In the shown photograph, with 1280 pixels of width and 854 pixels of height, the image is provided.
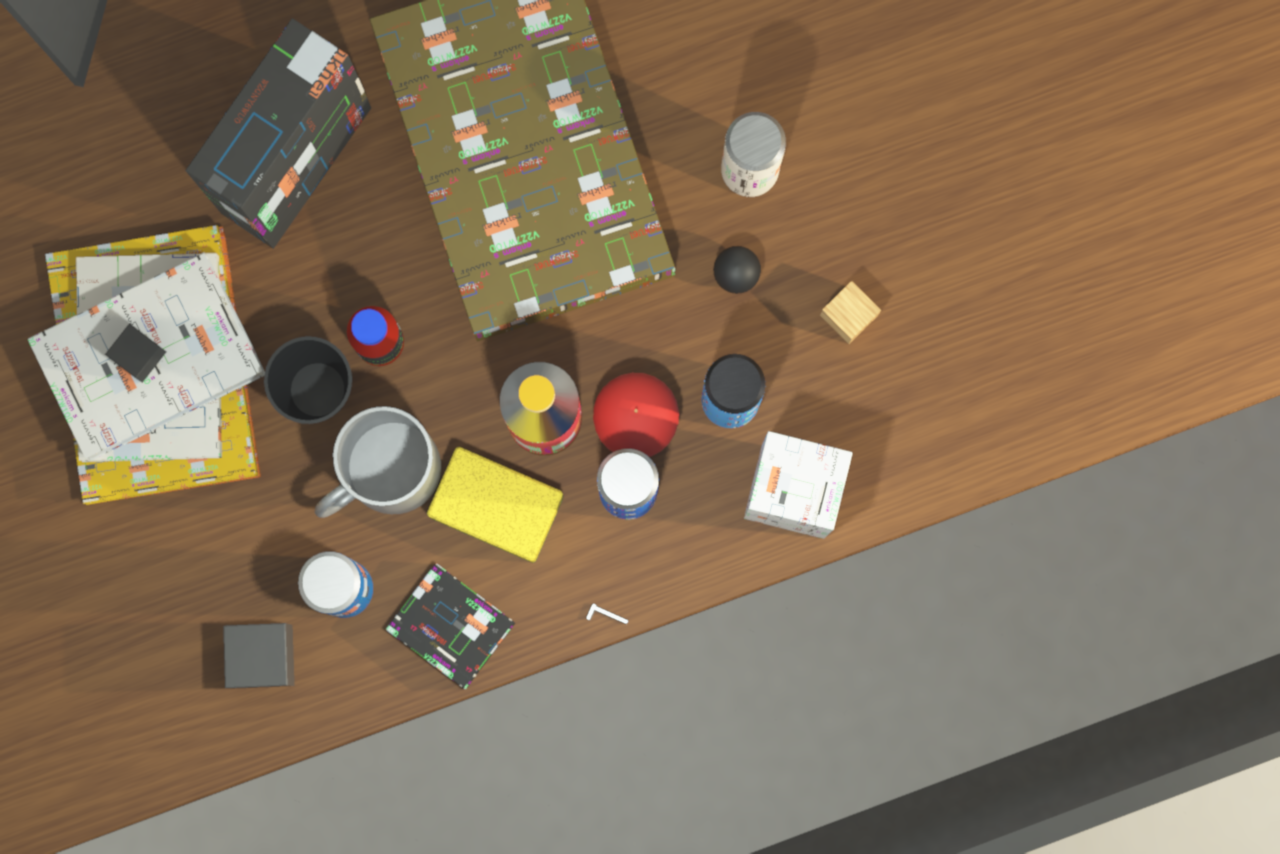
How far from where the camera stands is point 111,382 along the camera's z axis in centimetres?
259.1

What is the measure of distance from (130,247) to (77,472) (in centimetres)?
21.1

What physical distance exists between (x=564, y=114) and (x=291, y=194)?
257mm

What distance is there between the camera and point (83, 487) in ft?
8.611

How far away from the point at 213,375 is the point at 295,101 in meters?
0.278

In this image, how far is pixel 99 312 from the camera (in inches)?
102.25

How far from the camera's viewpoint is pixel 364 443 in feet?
8.685

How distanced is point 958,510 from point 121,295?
2.563 ft

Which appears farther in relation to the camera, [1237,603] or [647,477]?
[1237,603]

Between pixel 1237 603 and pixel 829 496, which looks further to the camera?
pixel 1237 603

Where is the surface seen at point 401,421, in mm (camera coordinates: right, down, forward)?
(-216, -5, 2627)

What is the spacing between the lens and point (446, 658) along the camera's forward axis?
2.609 metres

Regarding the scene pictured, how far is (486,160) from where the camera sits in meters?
2.623

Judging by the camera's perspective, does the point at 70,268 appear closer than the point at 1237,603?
Yes

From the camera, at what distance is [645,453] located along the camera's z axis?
2.601 metres

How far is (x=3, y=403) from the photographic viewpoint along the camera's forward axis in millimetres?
2655

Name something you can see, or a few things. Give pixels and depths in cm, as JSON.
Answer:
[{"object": "block", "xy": [258, 655], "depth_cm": 257.7}, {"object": "bottle", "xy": [541, 408], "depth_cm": 244.2}]

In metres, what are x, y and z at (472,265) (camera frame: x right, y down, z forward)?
(-0.151, -0.146, 2.613)
